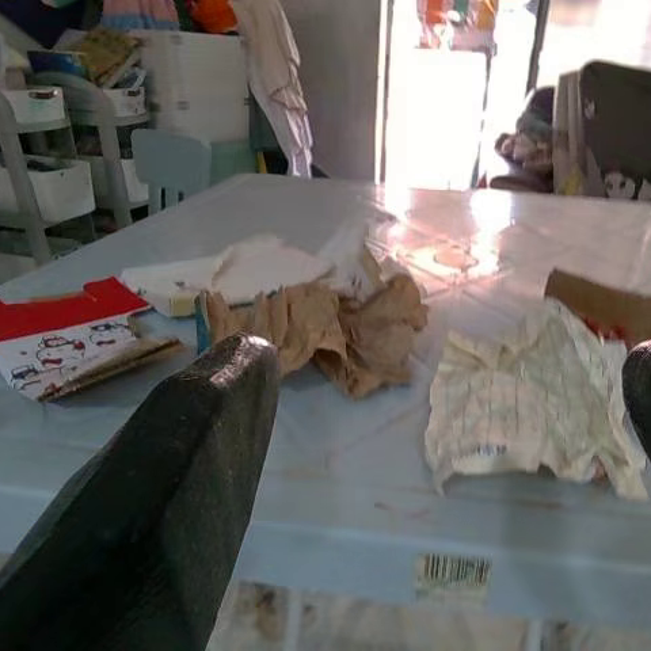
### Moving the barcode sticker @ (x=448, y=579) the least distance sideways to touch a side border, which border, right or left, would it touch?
right

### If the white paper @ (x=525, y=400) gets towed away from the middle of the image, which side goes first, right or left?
right

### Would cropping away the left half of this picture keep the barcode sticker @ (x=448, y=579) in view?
yes

